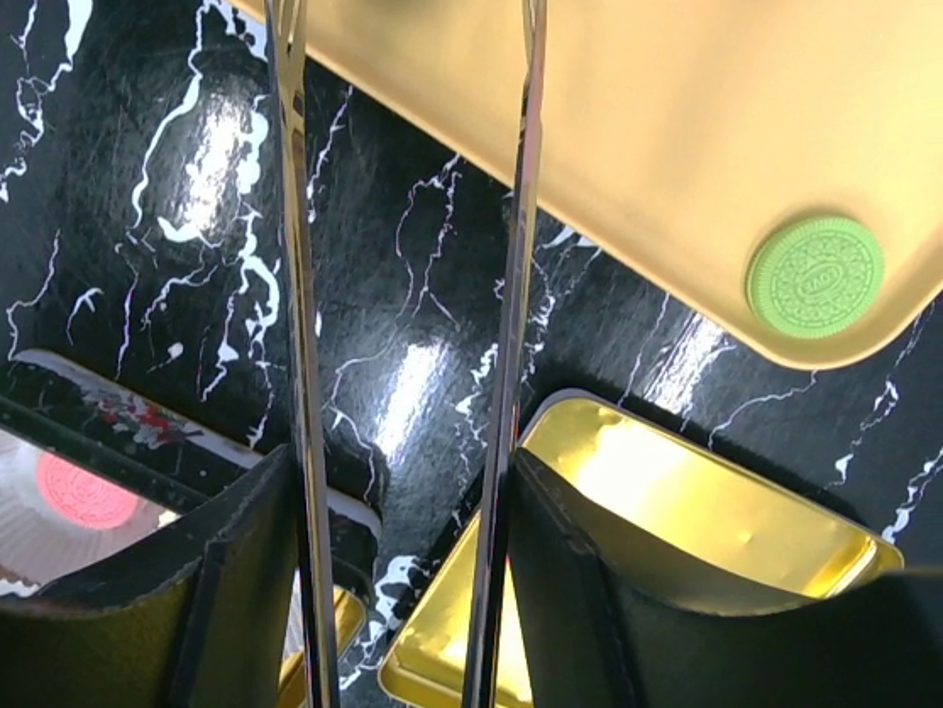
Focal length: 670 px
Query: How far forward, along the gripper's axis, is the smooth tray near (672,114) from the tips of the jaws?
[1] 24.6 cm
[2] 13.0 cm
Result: [2]
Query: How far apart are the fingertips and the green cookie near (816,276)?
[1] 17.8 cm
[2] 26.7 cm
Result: [1]
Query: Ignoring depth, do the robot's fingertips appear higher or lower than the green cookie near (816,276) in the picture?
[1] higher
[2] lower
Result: [2]
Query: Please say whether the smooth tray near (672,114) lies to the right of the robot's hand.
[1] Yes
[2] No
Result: [1]
